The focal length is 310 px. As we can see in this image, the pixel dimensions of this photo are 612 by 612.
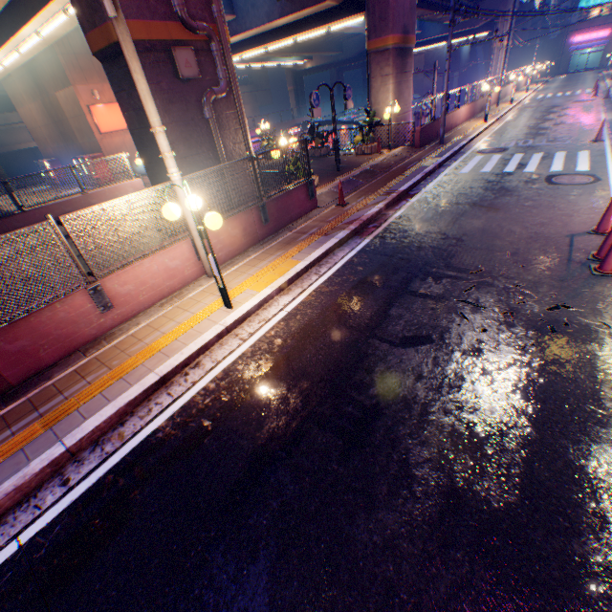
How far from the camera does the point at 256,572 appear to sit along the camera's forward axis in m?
2.77

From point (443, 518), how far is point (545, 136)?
2014 cm

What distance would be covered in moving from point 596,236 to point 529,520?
683cm

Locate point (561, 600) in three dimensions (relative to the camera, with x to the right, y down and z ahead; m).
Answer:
(1.96, 2.25, 2.34)

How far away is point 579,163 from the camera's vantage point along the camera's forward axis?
11.2 m

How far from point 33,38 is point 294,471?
53.3 ft

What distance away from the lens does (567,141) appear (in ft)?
46.8

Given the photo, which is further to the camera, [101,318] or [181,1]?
[181,1]

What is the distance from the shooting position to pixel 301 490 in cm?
329

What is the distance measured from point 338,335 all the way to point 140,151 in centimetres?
740

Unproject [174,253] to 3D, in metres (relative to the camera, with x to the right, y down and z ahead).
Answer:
(-2.91, -1.15, 6.77)

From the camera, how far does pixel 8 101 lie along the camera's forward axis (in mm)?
33938

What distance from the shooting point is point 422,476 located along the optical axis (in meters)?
3.22

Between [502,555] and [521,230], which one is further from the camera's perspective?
[521,230]

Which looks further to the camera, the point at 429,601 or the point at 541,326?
the point at 541,326

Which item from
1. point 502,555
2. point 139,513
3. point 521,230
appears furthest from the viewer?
point 521,230

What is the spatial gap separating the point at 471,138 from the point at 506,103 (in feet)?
58.6

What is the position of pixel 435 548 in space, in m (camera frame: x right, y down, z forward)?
(1.15, 2.15, 2.71)

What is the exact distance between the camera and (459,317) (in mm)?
5195

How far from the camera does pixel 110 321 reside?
19.7ft

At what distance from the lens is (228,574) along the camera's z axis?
2.79m

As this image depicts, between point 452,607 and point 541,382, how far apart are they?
9.18ft

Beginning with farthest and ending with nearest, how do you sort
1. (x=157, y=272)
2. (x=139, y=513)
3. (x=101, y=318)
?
(x=157, y=272), (x=101, y=318), (x=139, y=513)
